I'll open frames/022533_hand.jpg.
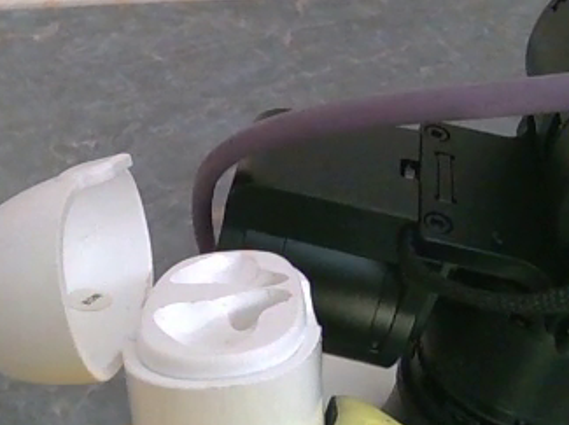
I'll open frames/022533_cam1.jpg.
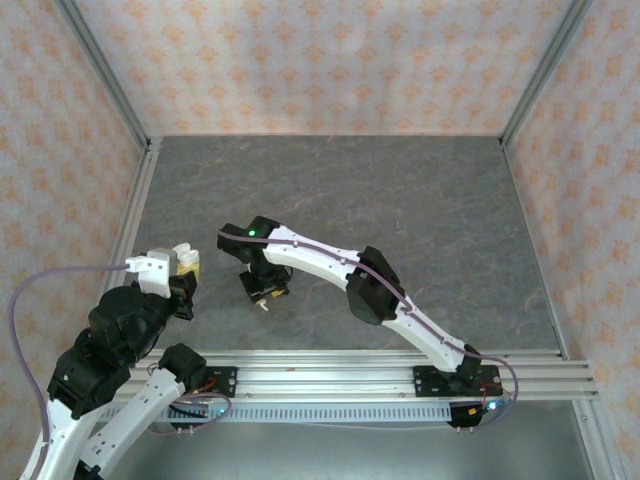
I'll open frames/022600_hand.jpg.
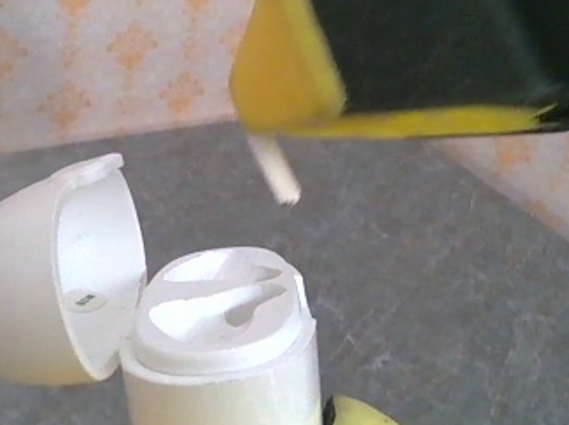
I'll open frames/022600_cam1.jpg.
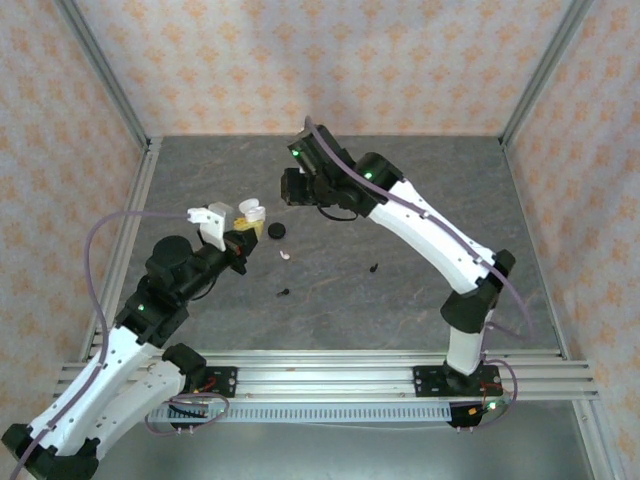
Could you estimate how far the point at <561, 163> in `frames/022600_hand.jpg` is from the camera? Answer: 85.7 cm
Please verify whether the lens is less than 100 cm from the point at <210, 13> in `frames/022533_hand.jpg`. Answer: yep
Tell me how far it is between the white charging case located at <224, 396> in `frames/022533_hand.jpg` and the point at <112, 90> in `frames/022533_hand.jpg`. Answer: 56.9 cm
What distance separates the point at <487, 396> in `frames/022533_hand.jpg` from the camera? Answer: 21.0 cm
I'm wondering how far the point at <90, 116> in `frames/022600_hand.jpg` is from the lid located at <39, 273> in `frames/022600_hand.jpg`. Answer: 69.3 cm
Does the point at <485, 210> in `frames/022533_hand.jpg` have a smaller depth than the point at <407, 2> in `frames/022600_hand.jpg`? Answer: nope
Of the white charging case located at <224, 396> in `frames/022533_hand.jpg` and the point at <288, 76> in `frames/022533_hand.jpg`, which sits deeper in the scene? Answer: the point at <288, 76> in `frames/022533_hand.jpg`
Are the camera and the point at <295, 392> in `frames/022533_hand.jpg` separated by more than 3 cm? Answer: yep
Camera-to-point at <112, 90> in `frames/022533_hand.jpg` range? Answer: 59.9 cm
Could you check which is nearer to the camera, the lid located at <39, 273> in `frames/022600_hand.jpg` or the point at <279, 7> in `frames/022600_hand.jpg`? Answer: the lid located at <39, 273> in `frames/022600_hand.jpg`
